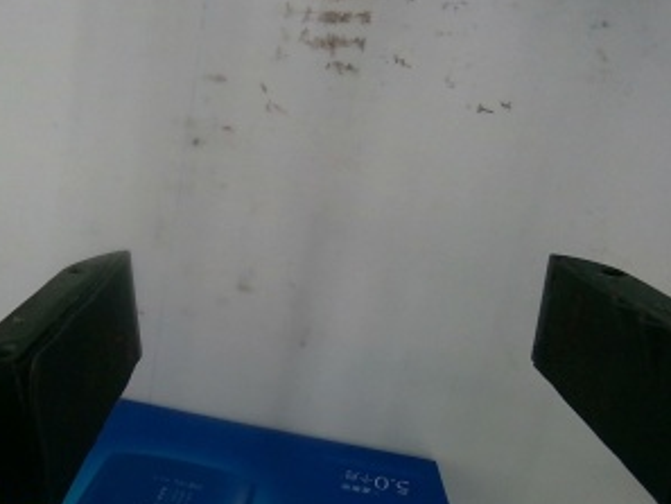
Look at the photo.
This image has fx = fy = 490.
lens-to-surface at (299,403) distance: 10.3 inches.
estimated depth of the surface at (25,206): 9.4 inches.
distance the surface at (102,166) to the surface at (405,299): 6.5 inches.
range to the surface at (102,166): 9.3 inches.
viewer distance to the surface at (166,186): 9.4 inches.
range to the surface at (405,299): 9.9 inches.
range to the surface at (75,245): 9.6 inches.
